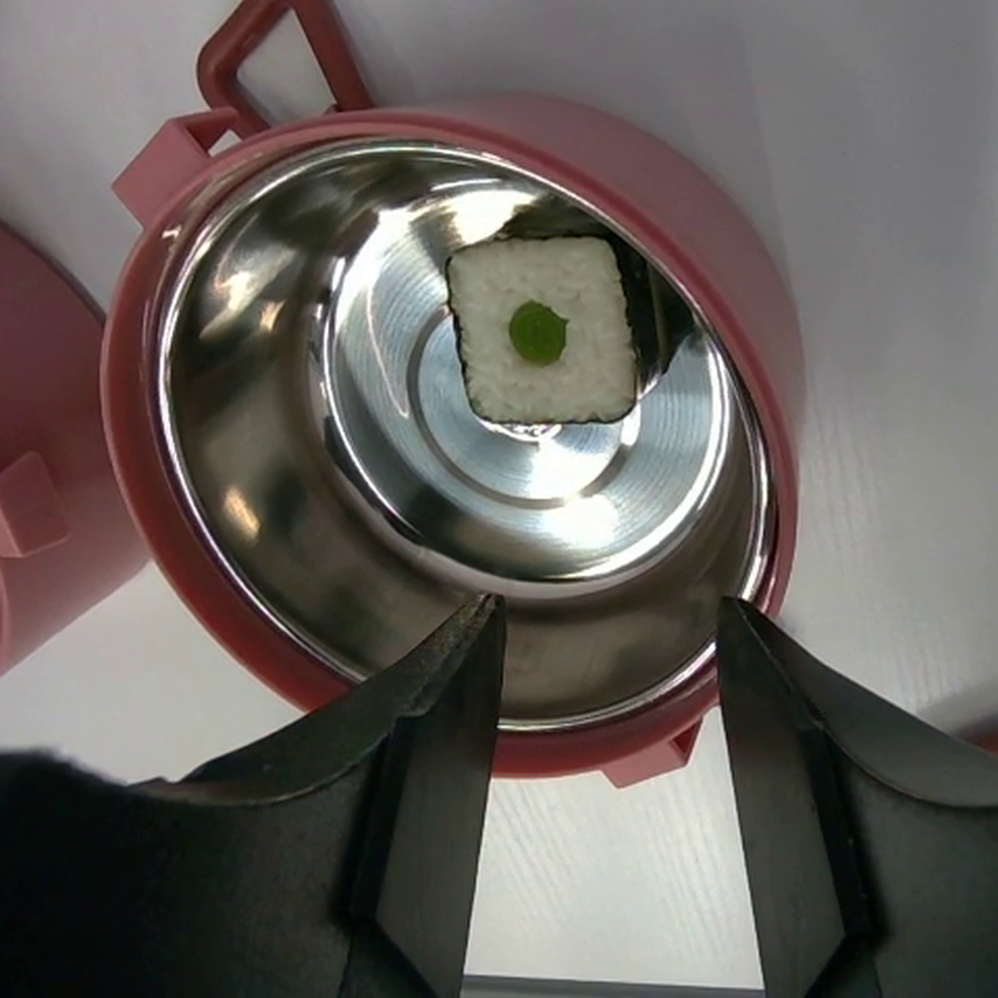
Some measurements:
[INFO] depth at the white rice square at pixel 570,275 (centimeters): 17.1
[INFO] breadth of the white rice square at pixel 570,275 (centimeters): 3.9
